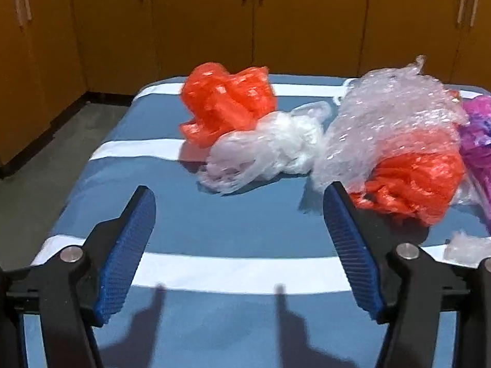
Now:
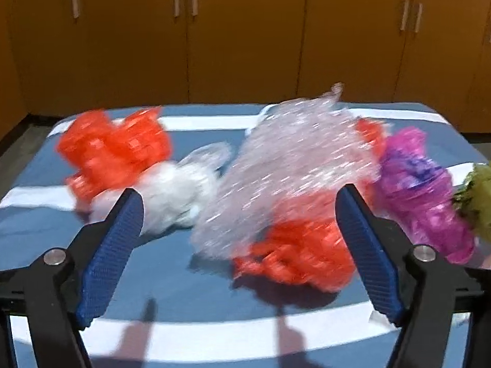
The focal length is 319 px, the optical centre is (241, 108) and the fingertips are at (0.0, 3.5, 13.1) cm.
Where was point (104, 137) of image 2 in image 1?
[225, 84]
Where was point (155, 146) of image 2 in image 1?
[264, 100]
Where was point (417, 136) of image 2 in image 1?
[490, 102]
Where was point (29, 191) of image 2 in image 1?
[127, 143]
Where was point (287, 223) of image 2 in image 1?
[397, 160]
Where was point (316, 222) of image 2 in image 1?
[423, 156]
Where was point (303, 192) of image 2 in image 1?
[412, 131]
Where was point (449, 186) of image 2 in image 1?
out of view
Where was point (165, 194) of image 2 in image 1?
[279, 140]
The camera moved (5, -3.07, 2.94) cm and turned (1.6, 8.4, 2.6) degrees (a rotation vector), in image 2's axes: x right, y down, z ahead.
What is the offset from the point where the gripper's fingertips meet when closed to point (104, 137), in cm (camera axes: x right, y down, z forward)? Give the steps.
Same point in image 1: (225, 84)
Lens distortion: too large to triangulate
Estimated depth ≈ 21.1 cm
Right of the camera ≈ -9.7 cm
Down from the camera ≈ 2.1 cm
Offset = (right, down, depth) − fingertips = (-9.7, 2.1, 21.1) − (0.0, 3.5, 13.1) = (-9.7, -1.4, 8.0) cm
If I closed now, would that point be between the fingertips? no
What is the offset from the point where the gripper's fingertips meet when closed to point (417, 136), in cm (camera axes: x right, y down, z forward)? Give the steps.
Same point in image 1: (490, 102)
Lens distortion: too large to triangulate
Estimated depth ≈ 23.3 cm
Right of the camera ≈ 14.6 cm
Down from the camera ≈ 2.3 cm
Offset = (right, down, depth) − fingertips = (14.6, 2.3, 23.3) − (0.0, 3.5, 13.1) = (14.6, -1.2, 10.2) cm
If I closed now, would that point be between the fingertips? no
